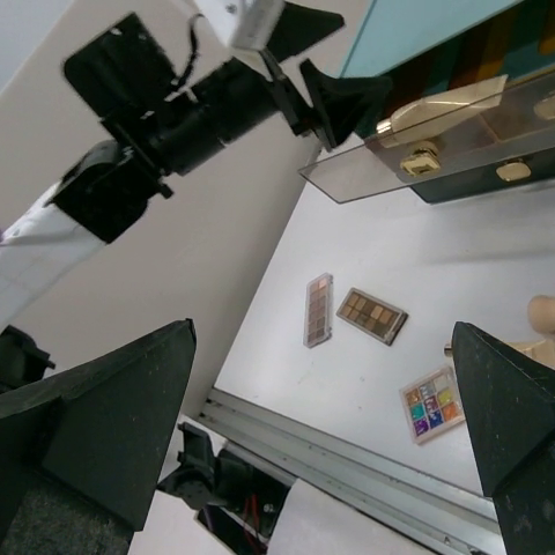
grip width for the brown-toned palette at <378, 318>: 1.9 inches.
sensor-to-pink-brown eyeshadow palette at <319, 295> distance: 30.7 inches.
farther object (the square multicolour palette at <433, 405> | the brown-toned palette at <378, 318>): The brown-toned palette.
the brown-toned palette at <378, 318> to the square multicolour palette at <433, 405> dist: 6.4 inches.
